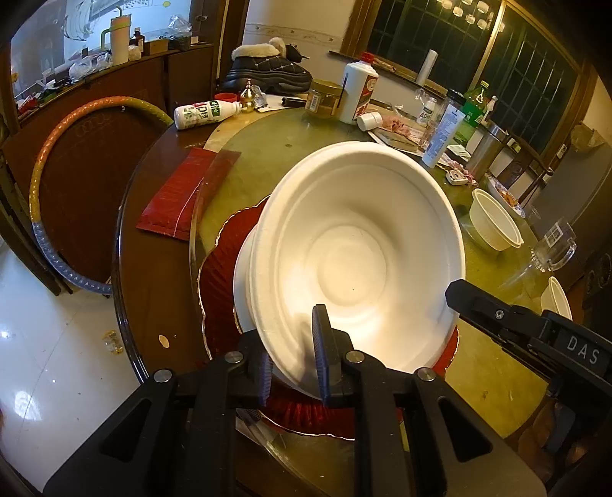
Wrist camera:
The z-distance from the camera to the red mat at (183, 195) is 27 cm.
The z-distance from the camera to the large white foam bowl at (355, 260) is 15 cm.
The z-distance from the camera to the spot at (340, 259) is 15 cm.
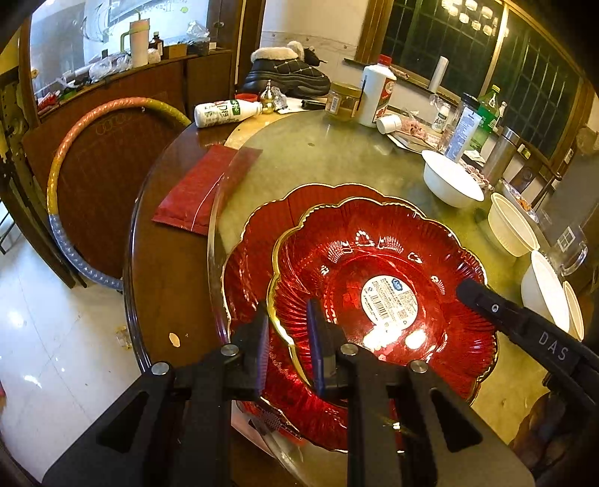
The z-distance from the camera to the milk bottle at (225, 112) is 39 cm.
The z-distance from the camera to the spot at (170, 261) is 22 cm.
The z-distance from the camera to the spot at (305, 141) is 39 cm.
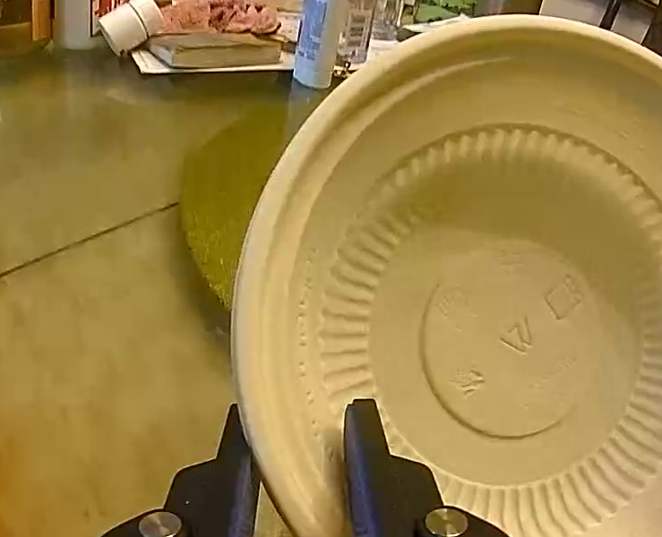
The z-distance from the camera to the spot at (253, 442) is 10 cm.
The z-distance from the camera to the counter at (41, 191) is 30 cm.
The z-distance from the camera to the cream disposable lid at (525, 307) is 15 cm.
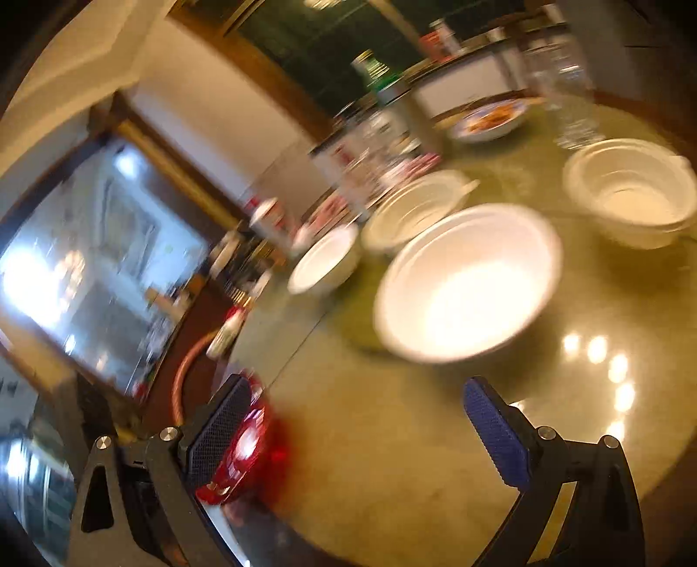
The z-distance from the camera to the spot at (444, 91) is 116 cm.
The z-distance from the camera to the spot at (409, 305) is 24 cm.
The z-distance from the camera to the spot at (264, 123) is 146 cm.
